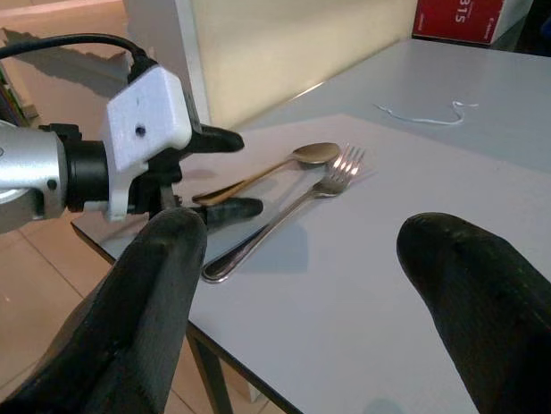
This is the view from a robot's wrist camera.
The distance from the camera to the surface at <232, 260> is 25.6 centimeters.
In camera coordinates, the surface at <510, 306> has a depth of 6.3 centimeters.
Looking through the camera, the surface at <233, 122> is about 43.2 centimeters away.
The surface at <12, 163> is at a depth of 19.0 centimeters.
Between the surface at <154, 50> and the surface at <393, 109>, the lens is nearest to the surface at <154, 50>.
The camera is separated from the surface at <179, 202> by 27.2 centimeters.
